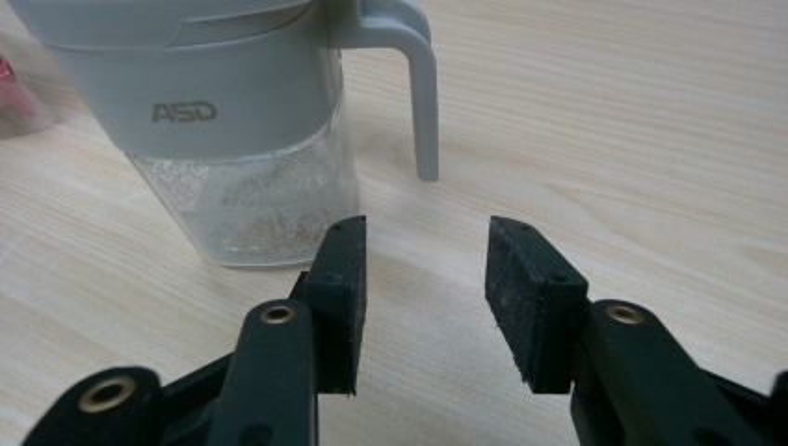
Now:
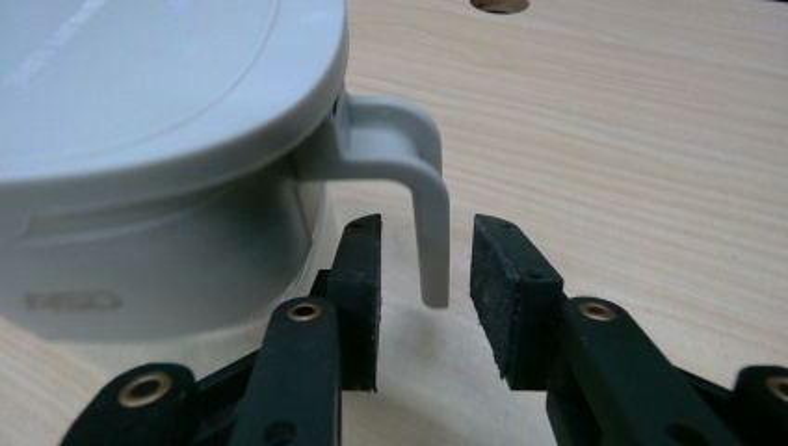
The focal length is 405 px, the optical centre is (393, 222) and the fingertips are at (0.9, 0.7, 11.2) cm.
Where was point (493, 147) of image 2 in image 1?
[478, 80]
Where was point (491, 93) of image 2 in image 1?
[476, 39]
